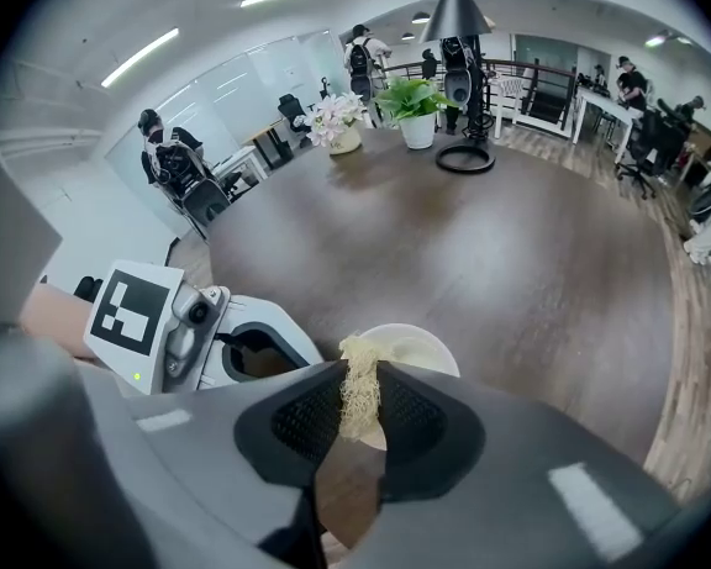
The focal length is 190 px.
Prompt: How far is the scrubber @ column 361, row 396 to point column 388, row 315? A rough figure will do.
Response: I'd say 139 mm.

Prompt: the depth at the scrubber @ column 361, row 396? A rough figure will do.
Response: Its depth is about 101 mm.

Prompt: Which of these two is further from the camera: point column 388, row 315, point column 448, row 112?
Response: Point column 448, row 112 is further.

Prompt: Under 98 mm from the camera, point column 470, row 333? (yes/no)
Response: no

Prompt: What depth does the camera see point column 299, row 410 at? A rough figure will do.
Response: Close to 67 mm.

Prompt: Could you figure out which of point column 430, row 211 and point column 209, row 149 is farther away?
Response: I'd go with point column 209, row 149.

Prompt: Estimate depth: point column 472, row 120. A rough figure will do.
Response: It's about 328 mm away.

